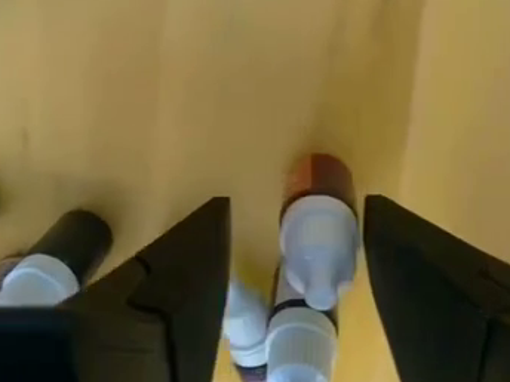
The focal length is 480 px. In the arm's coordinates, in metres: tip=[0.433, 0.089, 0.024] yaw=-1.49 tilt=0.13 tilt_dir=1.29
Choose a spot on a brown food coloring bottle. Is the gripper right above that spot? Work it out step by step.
Brown food coloring bottle: at (316, 228)
Spot straight below the gripper: (301, 220)
Error right in the picture ≈ 0.003 m
Error up in the picture ≈ 0.004 m
Picture right, in the arm's axes = (cos(yaw), sin(yaw)) = (cos(-1.49), sin(-1.49)) = (0.081, -0.997)
Picture up, in the arm's axes = (-sin(yaw), cos(yaw)) = (0.997, 0.081)
Move = error right × picture right + error up × picture up = 0.003 × (0.081, -0.997) + 0.004 × (0.997, 0.081) = (0.004, -0.003) m
New position = tip + move = (0.433, 0.089) + (0.004, -0.003) = (0.437, 0.086) m
Distance to move = √(0.004² + (-0.003)²) = 0.005 m
Lined up (within 0.02 m)? 0.005 < 0.02, so yes
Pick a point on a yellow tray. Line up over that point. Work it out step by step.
Yellow tray: at (269, 43)
Spot straight below the gripper: (301, 220)
Error right in the picture ≈ -0.010 m
Error up in the picture ≈ 0.037 m
Picture right, in the arm's axes = (cos(yaw), sin(yaw)) = (cos(-1.49), sin(-1.49)) = (0.081, -0.997)
Picture up, in the arm's axes = (-sin(yaw), cos(yaw)) = (0.997, 0.081)
Move = error right × picture right + error up × picture up = -0.010 × (0.081, -0.997) + 0.037 × (0.997, 0.081) = (0.036, 0.013) m
New position = tip + move = (0.433, 0.089) + (0.036, 0.013) = (0.469, 0.102) m
Distance to move = √(0.036² + 0.013²) = 0.038 m
Lined up before the move (within 0.02 m)? 0.038 ≥ 0.02, so no
